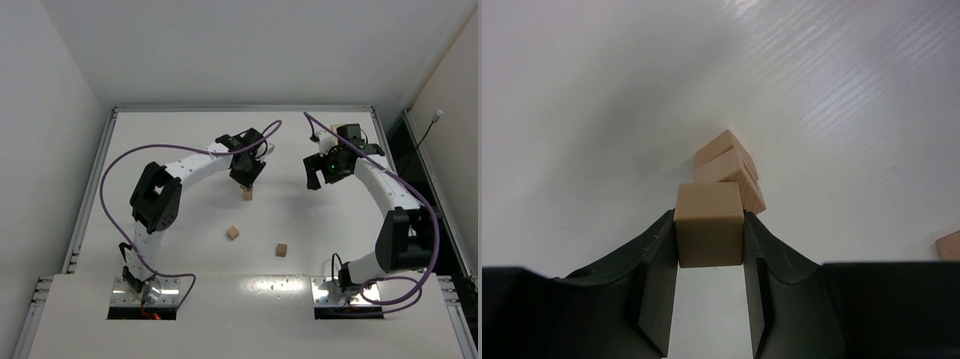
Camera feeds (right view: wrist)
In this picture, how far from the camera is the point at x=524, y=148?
19.6 centimeters
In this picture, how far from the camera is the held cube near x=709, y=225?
12.8 centimeters
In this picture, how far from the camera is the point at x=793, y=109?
19.3 centimeters
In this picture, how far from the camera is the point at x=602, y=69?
17.5 centimeters
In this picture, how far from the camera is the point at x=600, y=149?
19.9 centimeters
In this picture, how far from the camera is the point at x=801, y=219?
23.6 centimeters
